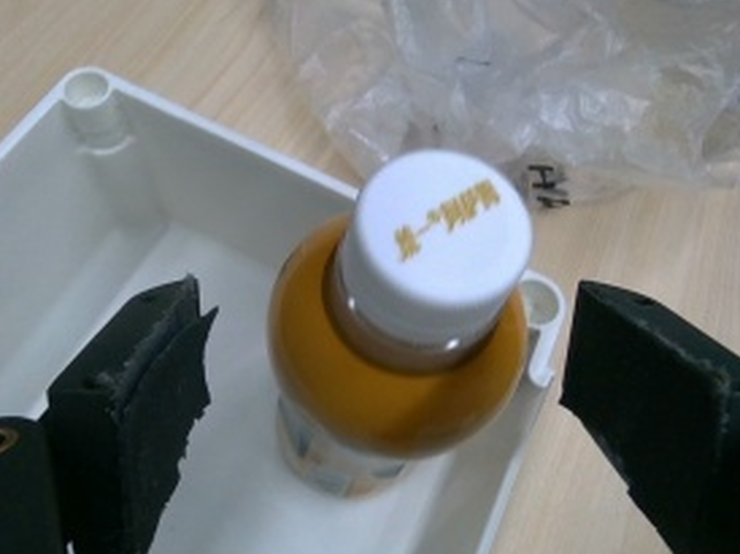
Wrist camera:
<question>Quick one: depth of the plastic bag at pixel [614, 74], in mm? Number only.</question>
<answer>228</answer>
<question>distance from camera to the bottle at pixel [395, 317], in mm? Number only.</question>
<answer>97</answer>
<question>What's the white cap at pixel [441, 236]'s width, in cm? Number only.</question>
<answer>2.8</answer>
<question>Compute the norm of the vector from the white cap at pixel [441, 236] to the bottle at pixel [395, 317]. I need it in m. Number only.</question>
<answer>0.015</answer>
